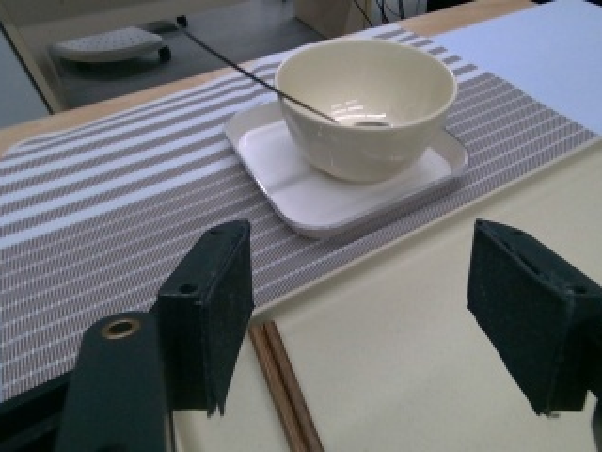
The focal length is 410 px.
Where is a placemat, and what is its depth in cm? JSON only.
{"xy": [111, 191], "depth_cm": 29.9}
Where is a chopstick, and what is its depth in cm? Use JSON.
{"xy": [264, 334], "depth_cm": 21.3}
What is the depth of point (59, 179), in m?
0.308
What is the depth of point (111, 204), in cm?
29.0
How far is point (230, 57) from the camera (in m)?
1.734
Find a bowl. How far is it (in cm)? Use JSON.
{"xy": [369, 80], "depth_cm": 31.9}
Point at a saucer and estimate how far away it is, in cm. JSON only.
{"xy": [322, 204], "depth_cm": 28.4}
